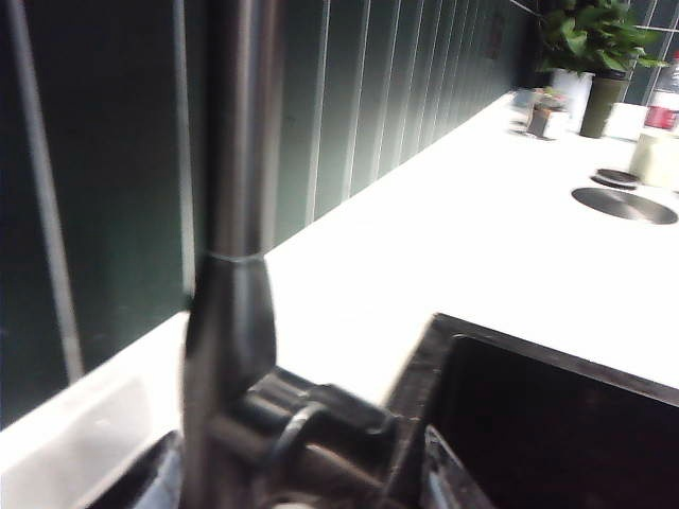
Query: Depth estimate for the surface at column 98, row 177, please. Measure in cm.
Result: 20.8 centimetres
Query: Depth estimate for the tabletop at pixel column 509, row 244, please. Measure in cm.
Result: 59.1 centimetres
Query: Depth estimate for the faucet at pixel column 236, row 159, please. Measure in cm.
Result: 15.6 centimetres
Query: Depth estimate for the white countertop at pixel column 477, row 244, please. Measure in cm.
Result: 58.0 centimetres
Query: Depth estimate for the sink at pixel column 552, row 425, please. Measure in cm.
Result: 38.8 centimetres
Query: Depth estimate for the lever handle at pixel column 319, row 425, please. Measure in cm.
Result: 17.6 centimetres
